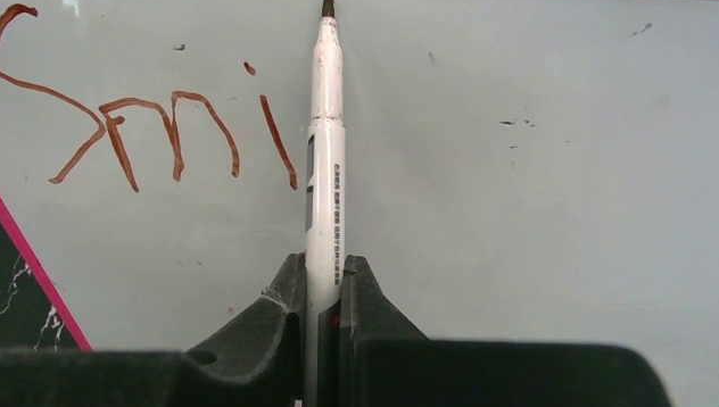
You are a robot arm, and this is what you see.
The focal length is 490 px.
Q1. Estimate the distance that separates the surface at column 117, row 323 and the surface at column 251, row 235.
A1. 11.0 centimeters.

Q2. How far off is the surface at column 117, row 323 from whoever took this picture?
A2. 25.3 centimeters.

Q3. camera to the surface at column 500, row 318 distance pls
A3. 21.9 centimeters.

